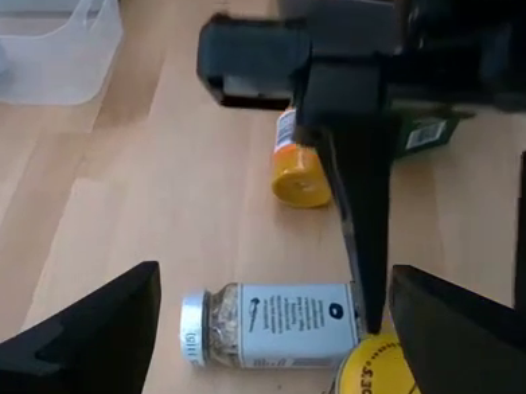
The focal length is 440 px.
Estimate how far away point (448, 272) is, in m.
0.29
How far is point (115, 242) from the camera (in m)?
0.33
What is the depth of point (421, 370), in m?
0.09
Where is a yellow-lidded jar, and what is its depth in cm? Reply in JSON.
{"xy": [299, 183], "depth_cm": 30.6}
